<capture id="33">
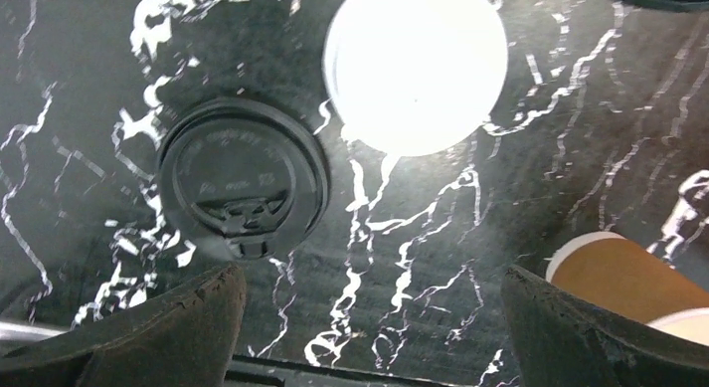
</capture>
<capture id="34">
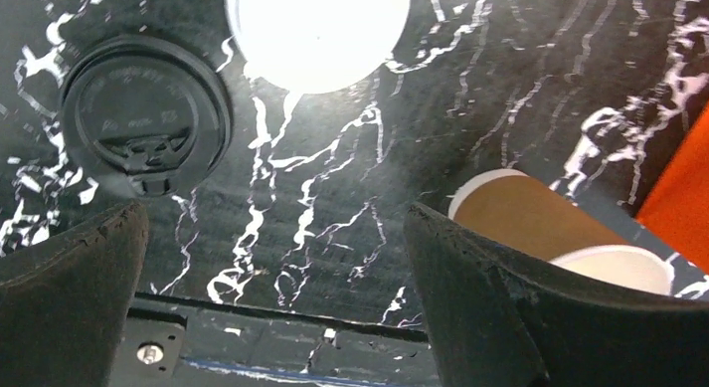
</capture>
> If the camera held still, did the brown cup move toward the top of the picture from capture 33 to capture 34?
yes
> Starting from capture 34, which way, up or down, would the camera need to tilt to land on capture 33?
up
